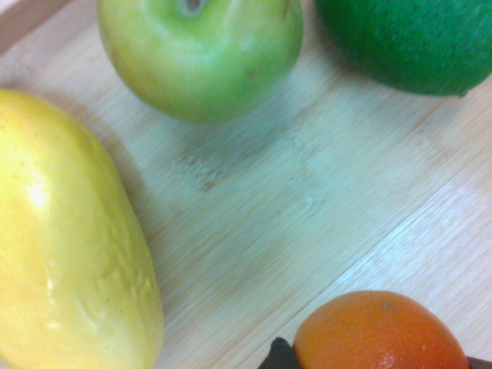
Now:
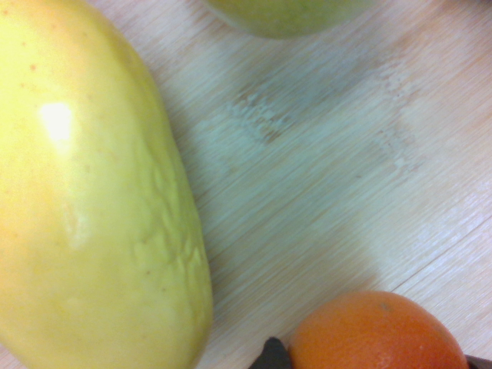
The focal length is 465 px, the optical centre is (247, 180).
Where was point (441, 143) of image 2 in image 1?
[339, 183]
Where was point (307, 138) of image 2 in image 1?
[236, 186]
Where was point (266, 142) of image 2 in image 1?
[204, 191]
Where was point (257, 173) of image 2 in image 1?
[199, 215]
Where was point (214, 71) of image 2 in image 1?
[160, 140]
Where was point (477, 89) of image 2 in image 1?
[363, 140]
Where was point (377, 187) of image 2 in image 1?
[293, 220]
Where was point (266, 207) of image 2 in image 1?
[209, 241]
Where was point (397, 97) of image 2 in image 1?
[303, 150]
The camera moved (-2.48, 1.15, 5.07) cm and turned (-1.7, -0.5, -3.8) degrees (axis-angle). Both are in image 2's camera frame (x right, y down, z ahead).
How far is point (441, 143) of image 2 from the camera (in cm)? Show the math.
Match in image 1: (339, 183)
Lens distortion: small
Without the rotation = (339, 183) rotated by (1.7, 0.5, 3.8) degrees = (343, 175)
Parallax in x = 343 - 441 = -98 px
Pixels from centre = 343 - 247 = 96 px
Depth = (focal length · move right - pixels from centre · move ahead) / parallax = (465 · (-2.48) - 96 · 5.07) / (-98) = (-1153.2 - 486.72) / (-98) = -1639.92 / (-98) = 16.7 cm
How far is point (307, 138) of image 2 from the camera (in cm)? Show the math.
Match in image 1: (236, 186)
Lens distortion: small
Without the rotation = (236, 186) rotated by (1.7, 0.5, 3.8) degrees = (240, 172)
Parallax in x = 240 - 307 = -67 px
Pixels from centre = 240 - 247 = -7 px
Depth = (focal length · move right - pixels from centre · move ahead) / parallax = (465 · (-2.48) - (-7) · 5.07) / (-67) = (-1153.2 - (-35.49)) / (-67) = -1117.71 / (-67) = 16.7 cm
